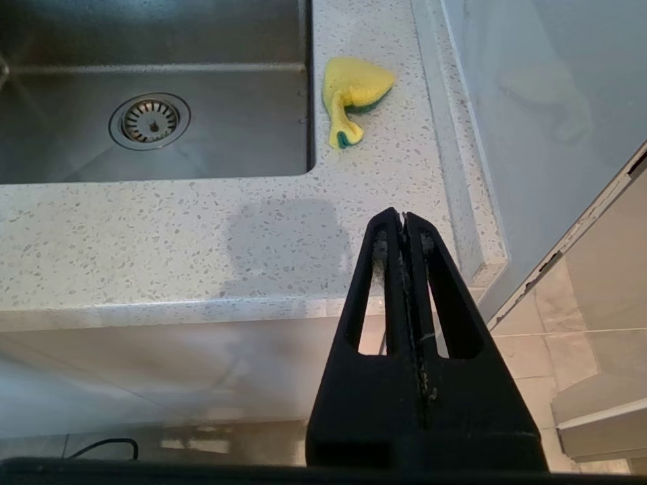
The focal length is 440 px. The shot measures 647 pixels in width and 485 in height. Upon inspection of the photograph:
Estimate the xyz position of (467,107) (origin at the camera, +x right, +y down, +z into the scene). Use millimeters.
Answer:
(110, -103, 327)

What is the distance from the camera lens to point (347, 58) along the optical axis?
39.2 centimetres

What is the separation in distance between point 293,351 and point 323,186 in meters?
0.152

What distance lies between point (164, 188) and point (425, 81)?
0.813 feet

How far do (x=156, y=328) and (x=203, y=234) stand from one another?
8.1cm

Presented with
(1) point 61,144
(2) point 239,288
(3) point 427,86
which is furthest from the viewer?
(1) point 61,144

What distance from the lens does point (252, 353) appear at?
397 millimetres

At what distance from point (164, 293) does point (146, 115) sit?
47.8 centimetres

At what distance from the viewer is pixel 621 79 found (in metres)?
0.165

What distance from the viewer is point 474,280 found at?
301 millimetres

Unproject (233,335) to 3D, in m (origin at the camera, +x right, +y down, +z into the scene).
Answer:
(-0.071, 0.074, 0.357)

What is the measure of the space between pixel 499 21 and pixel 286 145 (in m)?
0.420

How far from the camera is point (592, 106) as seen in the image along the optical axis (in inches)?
7.24

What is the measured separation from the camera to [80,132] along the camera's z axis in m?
0.680

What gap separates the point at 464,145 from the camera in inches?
12.36

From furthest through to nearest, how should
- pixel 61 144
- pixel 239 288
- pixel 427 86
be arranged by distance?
pixel 61 144
pixel 427 86
pixel 239 288

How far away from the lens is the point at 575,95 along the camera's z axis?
195 mm

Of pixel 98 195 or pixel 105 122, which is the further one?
pixel 105 122

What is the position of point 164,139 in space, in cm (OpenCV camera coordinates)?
(-23.2, -15.2, 66.9)

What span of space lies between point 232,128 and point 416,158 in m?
0.395

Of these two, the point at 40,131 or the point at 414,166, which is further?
the point at 40,131

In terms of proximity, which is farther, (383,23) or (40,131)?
(40,131)

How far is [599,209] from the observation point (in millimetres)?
194
